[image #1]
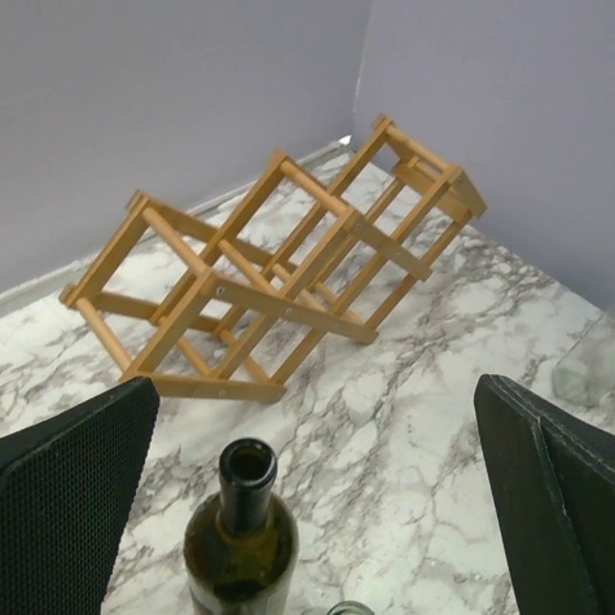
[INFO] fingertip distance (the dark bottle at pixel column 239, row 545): 21.8 cm
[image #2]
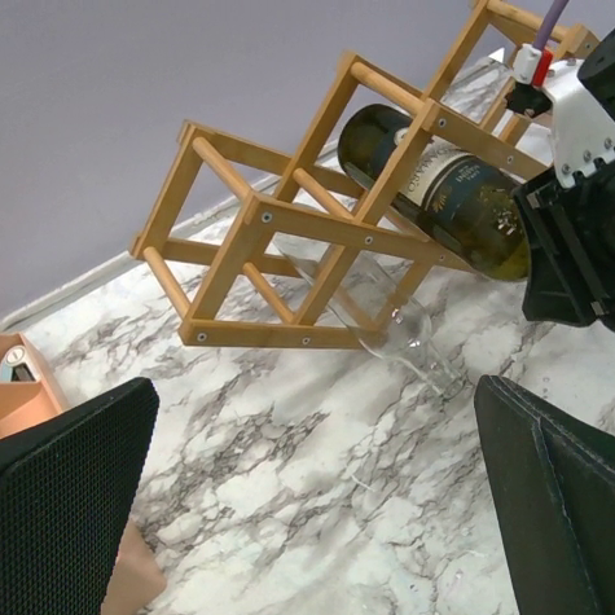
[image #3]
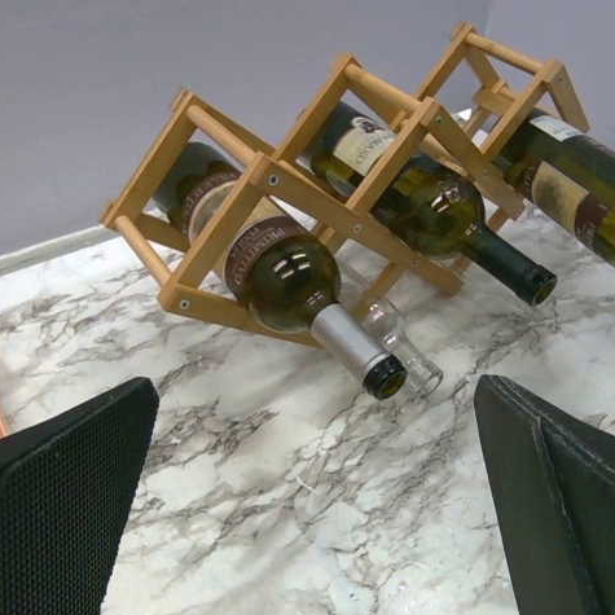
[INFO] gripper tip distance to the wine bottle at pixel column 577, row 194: 38.7 cm
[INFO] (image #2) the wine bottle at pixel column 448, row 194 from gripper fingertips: 31.3 cm
